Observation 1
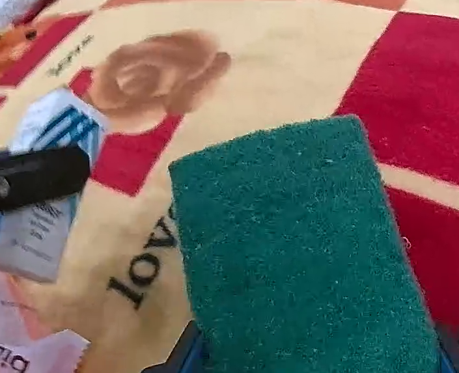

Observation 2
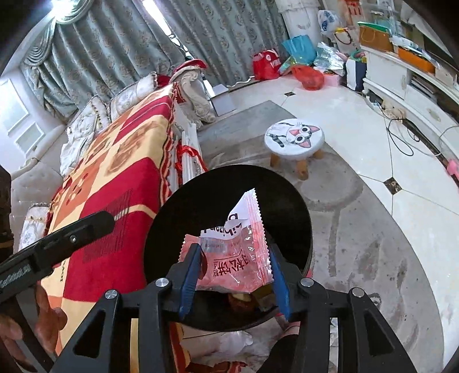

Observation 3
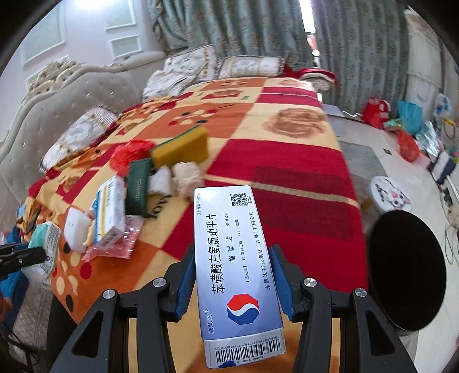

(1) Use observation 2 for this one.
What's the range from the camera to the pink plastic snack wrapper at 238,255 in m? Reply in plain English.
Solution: Somewhere near 0.113 m.
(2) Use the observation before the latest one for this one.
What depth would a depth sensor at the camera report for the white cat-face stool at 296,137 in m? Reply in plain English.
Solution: 0.667 m, roughly.
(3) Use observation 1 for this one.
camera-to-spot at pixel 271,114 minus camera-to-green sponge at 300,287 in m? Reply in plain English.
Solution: The spot at pixel 271,114 sits 0.090 m further back.
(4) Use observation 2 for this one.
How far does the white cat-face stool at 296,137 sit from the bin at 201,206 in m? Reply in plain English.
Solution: Just about 0.582 m.
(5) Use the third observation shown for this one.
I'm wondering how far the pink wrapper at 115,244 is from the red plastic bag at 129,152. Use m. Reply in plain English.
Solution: Roughly 0.153 m.
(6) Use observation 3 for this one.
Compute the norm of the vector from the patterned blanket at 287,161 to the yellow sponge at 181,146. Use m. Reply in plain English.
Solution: My estimate is 0.174 m.
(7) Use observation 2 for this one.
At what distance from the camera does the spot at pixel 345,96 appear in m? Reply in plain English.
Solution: It's about 1.021 m away.
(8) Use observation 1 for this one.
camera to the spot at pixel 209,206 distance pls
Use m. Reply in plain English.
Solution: About 0.126 m.
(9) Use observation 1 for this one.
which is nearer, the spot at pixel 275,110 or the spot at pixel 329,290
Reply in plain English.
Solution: The spot at pixel 329,290, it seems.
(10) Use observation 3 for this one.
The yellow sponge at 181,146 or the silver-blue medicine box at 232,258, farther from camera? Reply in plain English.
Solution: That would be the yellow sponge.
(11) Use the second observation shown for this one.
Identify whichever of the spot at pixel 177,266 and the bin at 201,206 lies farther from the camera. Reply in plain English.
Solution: That would be the bin at 201,206.
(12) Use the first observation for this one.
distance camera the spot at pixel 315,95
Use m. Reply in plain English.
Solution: Around 0.193 m.
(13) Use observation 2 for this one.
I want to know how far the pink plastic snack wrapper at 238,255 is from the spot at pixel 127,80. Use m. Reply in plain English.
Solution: I'd say 2.076 m.
